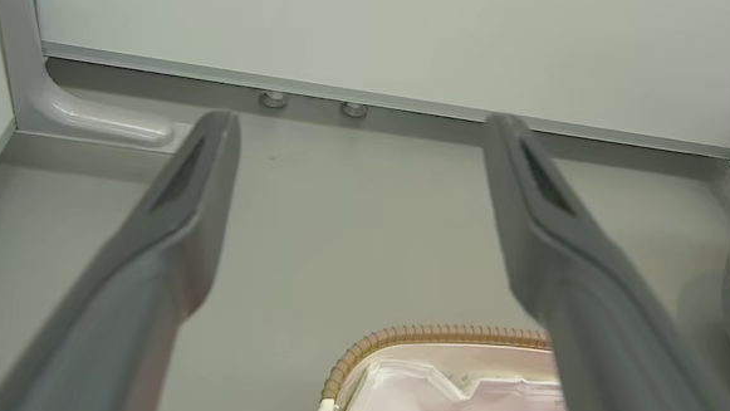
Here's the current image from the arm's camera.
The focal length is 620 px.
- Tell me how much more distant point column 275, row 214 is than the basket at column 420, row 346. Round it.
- Around 23 centimeters, I think.
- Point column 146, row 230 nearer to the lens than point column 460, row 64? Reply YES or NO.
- YES
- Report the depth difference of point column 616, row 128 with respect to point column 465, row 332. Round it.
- Around 36 centimeters deeper.
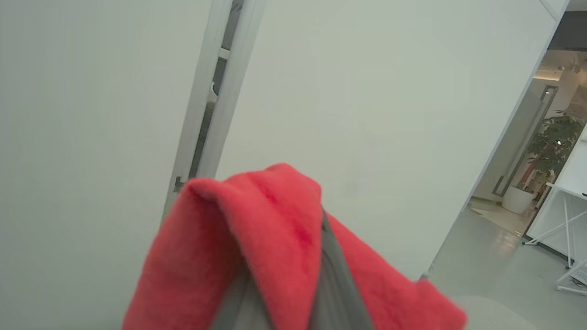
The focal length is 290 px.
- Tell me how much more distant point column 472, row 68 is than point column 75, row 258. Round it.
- Around 32 centimeters, I think.
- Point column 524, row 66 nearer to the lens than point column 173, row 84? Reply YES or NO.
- NO
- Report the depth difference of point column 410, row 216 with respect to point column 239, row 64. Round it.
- Around 44 centimeters deeper.
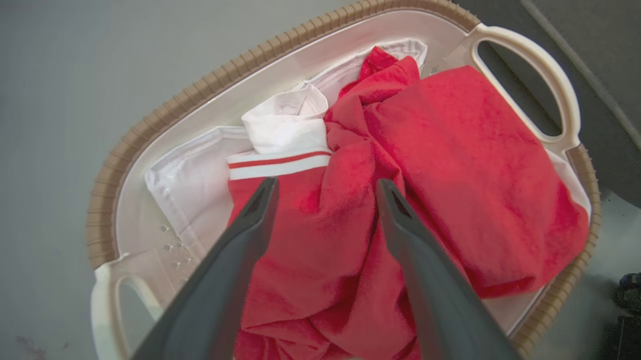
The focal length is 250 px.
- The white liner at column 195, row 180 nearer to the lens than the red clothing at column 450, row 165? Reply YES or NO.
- NO
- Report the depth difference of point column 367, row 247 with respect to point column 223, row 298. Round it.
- Around 7 centimeters deeper.
